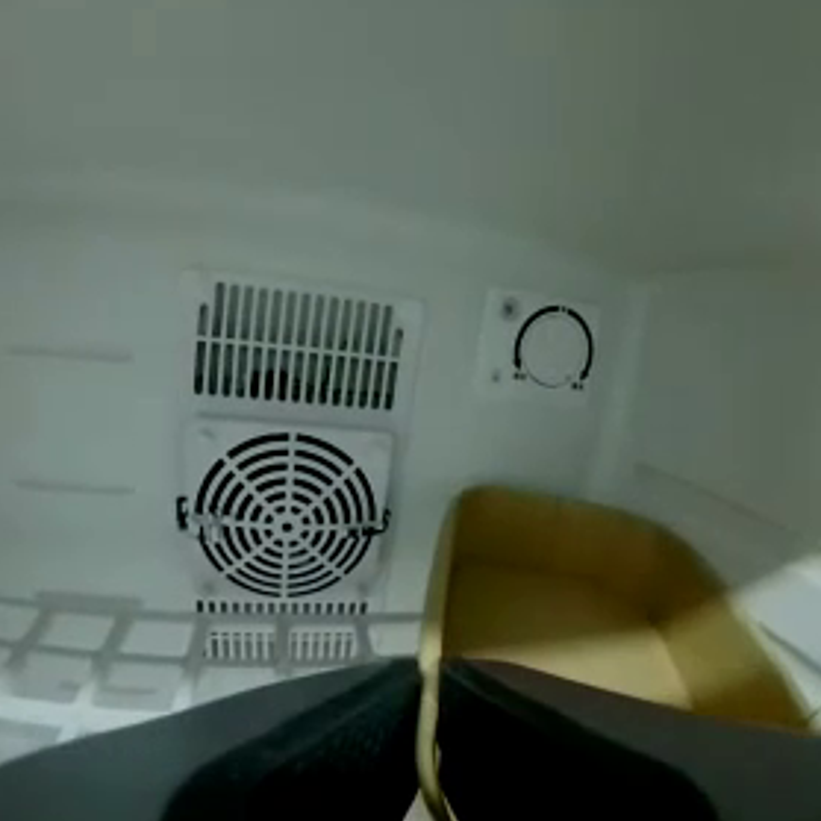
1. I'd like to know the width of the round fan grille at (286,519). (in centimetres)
approximately 8.5 centimetres
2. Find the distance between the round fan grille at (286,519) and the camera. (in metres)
approximately 0.196 metres
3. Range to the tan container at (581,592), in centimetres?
approximately 20.7 centimetres
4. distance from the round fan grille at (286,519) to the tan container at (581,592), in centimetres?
approximately 14.7 centimetres
